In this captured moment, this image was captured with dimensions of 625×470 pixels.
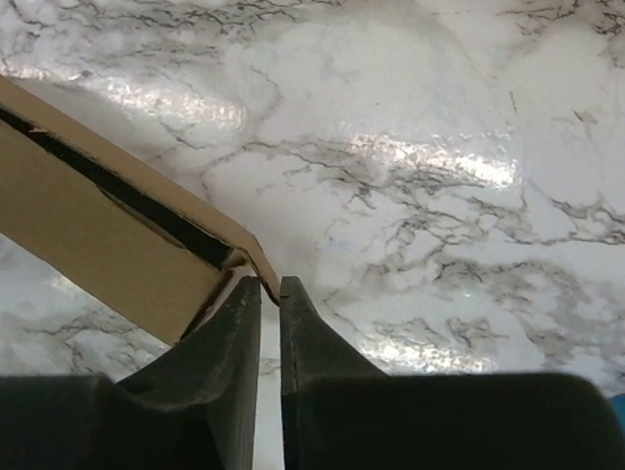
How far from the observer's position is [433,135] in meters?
0.288

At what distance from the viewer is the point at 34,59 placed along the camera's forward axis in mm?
281

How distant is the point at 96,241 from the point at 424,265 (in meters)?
0.188

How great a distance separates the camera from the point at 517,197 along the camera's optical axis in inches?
11.50

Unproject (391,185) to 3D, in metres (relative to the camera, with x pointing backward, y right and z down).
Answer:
(-0.290, 0.044, -0.028)

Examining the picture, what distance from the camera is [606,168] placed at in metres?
0.292

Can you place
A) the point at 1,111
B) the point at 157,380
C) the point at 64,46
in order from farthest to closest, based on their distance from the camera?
the point at 64,46, the point at 1,111, the point at 157,380

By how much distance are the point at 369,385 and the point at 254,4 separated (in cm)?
28.4

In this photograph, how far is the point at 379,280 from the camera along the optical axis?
295mm

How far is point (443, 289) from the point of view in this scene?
29.6 cm

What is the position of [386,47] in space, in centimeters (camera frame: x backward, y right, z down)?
(-28.4, 4.1, -10.4)

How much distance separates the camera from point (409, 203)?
29.1 cm

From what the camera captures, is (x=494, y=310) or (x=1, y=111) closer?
(x=1, y=111)

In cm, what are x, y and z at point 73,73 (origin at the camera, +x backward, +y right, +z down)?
(-28.2, -13.5, -9.1)

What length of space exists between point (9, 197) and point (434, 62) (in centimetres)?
22.3

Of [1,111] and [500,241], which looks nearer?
[1,111]

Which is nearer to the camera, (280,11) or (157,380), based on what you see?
(157,380)

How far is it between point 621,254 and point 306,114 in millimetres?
195

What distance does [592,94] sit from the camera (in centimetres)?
28.8

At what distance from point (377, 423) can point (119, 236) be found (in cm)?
14.6

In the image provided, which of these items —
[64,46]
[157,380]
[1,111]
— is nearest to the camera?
[157,380]

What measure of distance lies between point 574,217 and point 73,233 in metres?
0.260

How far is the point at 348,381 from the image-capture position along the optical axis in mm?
35
